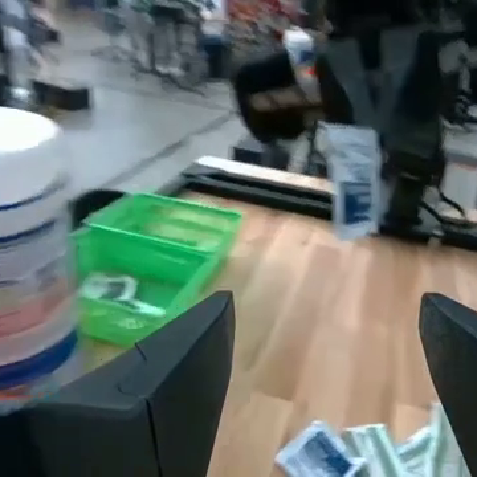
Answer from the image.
Relative to the gripper, how far over to the left or right is the green bin at <154, 252>? In centimetres, please.
left by 17.1
Along the line the hand is pointing, how far ahead of the fingertips does the green bin at <154, 252> lie? In centimetres, please.
35.5
